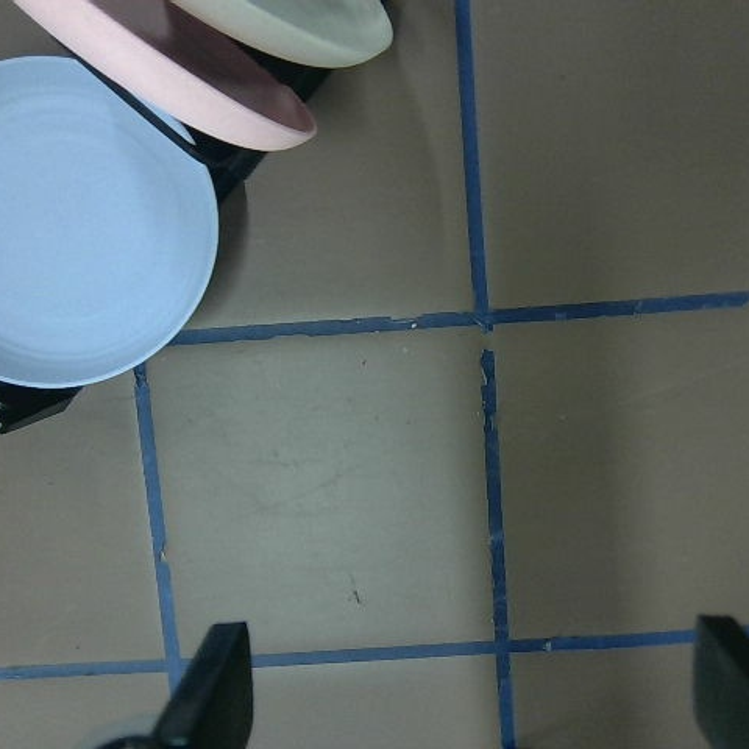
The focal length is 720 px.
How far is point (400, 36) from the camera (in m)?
0.471
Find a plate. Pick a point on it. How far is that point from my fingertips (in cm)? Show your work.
Where the fingertips would meet: at (465, 636), depth: about 16.0 cm
Plate: at (64, 225), depth: about 46.9 cm
Forward = object depth - fingertip depth = 46.9 - 16.0 = 30.9 cm
Right of the fingertips: about -23.6 cm
Down from the fingertips: about -15.6 cm
Distance = sqrt(forward^2 + right^2 + down^2) = sqrt(30.9^2 + (-23.6)^2 + (-15.6)^2) = 41.9 cm
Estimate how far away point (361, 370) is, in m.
0.500
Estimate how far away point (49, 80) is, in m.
0.443
